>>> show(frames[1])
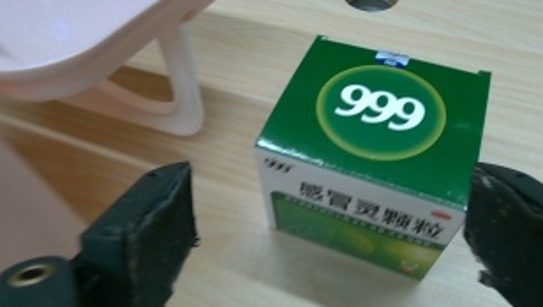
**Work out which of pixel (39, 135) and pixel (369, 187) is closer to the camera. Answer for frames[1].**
pixel (369, 187)

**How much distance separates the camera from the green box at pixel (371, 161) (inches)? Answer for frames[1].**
5.8

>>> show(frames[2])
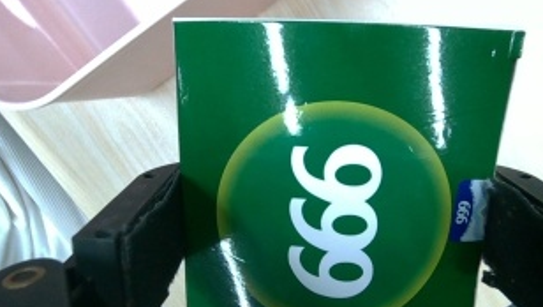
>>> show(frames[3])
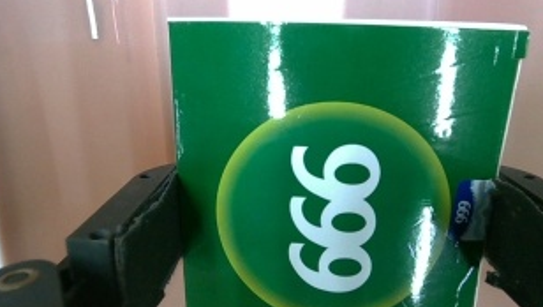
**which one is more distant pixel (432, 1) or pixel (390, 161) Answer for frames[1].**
pixel (432, 1)

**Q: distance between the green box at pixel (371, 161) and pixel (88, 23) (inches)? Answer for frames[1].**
6.2

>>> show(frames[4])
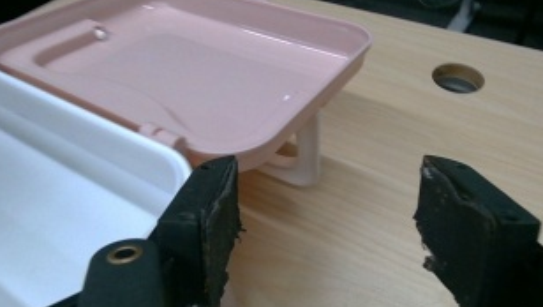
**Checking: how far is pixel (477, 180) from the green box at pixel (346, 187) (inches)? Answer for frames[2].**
1.1

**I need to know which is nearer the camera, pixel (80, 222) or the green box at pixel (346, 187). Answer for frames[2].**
green box at pixel (346, 187)

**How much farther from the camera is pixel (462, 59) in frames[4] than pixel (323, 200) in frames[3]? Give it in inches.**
11.9

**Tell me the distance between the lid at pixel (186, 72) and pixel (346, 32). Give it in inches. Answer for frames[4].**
4.5

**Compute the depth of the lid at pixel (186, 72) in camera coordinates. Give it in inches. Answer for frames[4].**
10.5

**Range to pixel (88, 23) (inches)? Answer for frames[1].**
7.9

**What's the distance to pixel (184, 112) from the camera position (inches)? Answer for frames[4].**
9.2

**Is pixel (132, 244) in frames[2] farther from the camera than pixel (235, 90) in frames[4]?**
No

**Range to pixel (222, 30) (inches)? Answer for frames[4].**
12.1

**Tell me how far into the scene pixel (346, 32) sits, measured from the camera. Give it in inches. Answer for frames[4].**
10.3

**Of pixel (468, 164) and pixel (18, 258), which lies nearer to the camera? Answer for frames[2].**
pixel (468, 164)

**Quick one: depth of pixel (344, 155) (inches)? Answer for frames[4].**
12.3

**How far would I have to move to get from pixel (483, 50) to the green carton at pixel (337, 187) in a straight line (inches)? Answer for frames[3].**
1.6

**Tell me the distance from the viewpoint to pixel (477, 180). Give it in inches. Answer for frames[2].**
3.1

